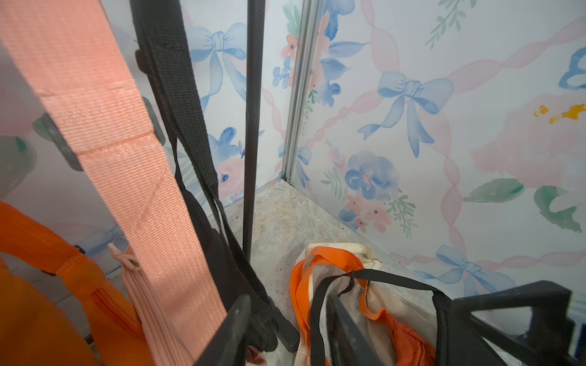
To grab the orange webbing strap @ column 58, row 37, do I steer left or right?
Left.
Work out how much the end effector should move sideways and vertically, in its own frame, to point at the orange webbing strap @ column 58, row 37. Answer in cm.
Left by 9.9 cm, then up by 10.2 cm.
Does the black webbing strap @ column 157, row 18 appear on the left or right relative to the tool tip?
Left.
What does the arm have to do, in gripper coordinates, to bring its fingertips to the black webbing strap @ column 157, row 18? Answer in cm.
Left by 7.4 cm, then up by 11.5 cm, then forward by 8.2 cm.
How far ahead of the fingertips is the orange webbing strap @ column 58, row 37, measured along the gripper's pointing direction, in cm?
4.3 cm.
